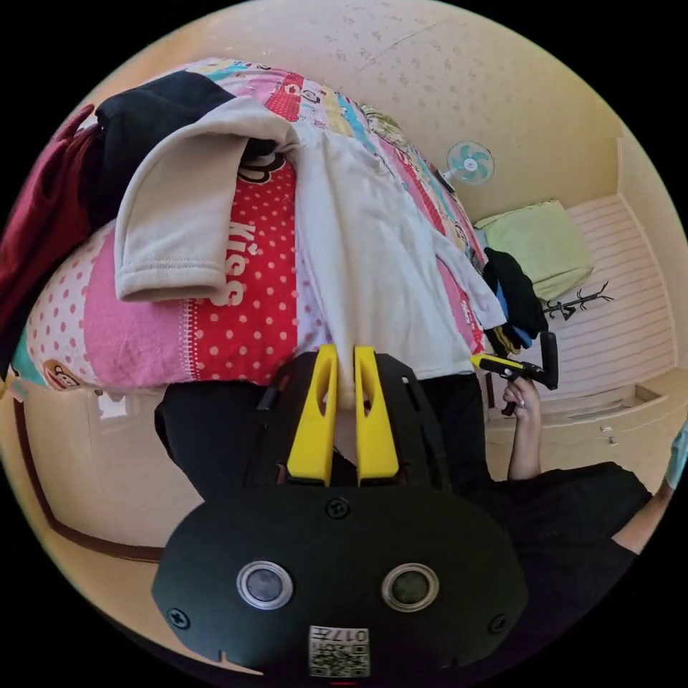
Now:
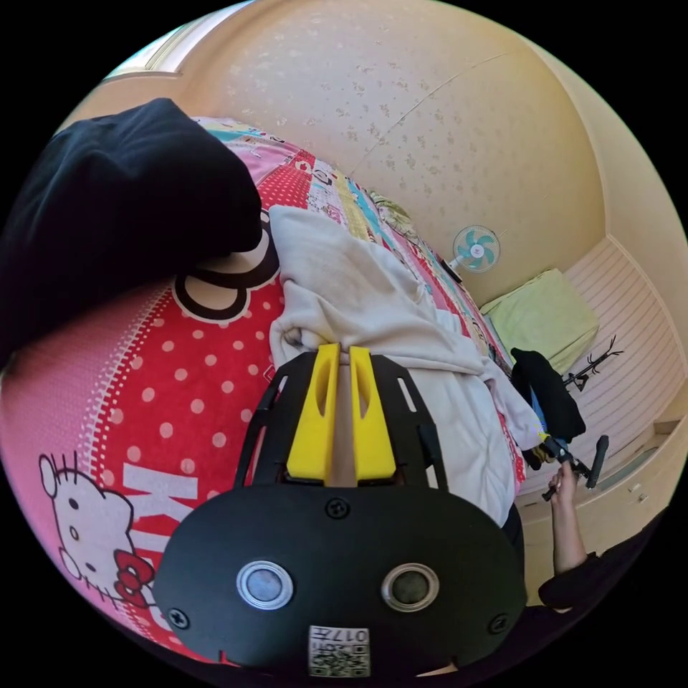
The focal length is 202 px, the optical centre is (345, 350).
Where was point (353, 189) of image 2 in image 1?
[342, 103]
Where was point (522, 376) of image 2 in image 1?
[493, 273]
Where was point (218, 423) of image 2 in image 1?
[264, 212]
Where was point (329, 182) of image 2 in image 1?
[317, 100]
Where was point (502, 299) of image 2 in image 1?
[497, 218]
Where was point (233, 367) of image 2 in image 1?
[268, 197]
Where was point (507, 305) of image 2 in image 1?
[503, 224]
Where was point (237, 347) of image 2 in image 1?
[269, 192]
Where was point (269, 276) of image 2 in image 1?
[279, 166]
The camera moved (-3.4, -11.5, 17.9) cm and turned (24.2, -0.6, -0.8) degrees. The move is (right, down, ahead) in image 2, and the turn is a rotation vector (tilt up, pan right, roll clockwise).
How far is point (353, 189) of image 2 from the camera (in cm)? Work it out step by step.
In image 1: (342, 103)
Lens distortion: too large to triangulate
Estimated depth ≈ 90.0 cm
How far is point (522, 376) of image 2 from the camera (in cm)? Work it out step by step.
In image 1: (493, 273)
Lens distortion: too large to triangulate
Estimated depth ≈ 60.2 cm
